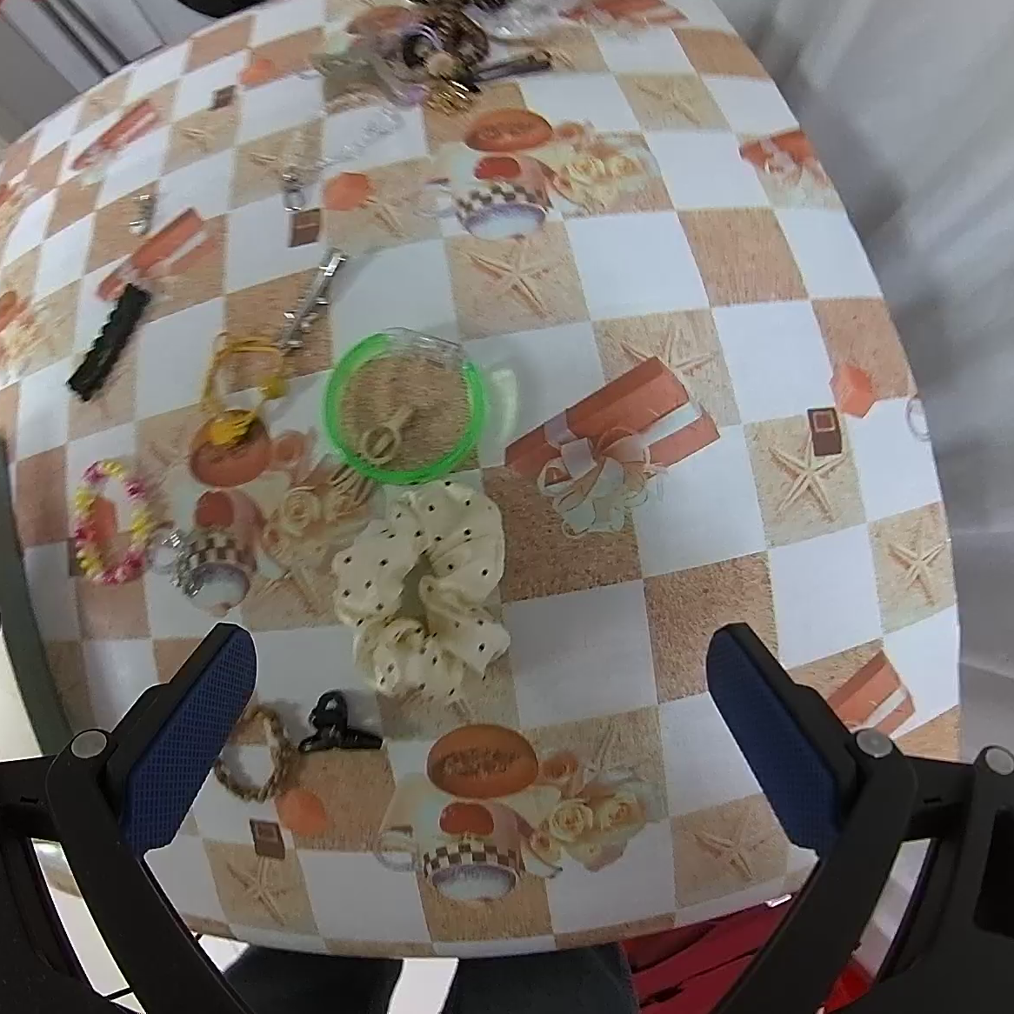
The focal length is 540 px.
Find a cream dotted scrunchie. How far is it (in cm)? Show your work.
Pixel: (442, 521)
Opposite edges: (335, 597), (493, 589)
Size in the image = √((493 − 335)² + (597 − 589)²) = 158 px
Physical size ≈ 6.6 cm
Depth = focal length × physical size ÷ size in the image = 540 × 6.6 ÷ 158 = 22.6 cm
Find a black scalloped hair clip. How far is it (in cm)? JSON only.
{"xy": [90, 376], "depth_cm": 27.4}
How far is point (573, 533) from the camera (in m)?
0.247
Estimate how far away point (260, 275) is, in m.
0.279
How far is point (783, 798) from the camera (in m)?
0.068
